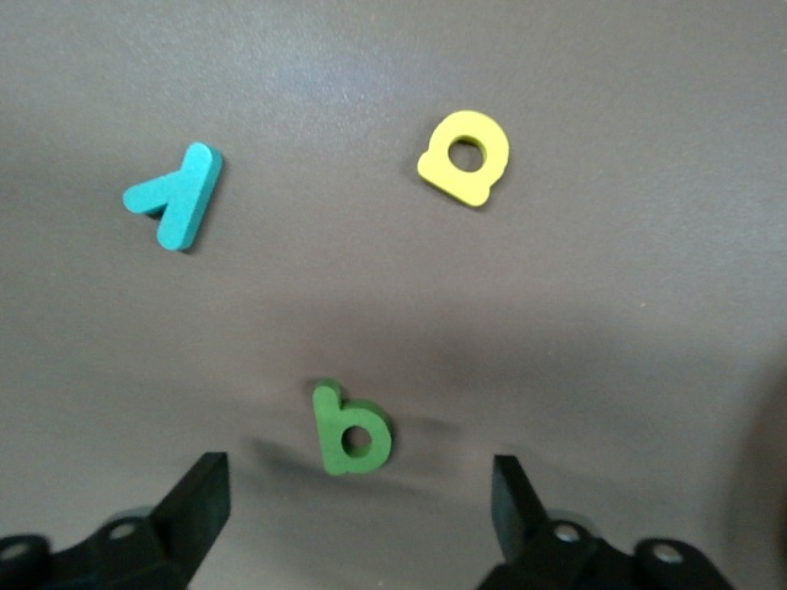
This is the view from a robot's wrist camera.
how to center the jaws on the small green foam letter at x=337, y=417? left or right, up or down, how much
0.4 in left, 0.8 in up
Left or right: which way must the jaws travel to line up with the yellow looped letter at x=474, y=128?
A. left
B. right
B.
Am I supposed to move up or down in my camera frame to point at the yellow looped letter at x=474, y=128?
A. down
B. up
B.
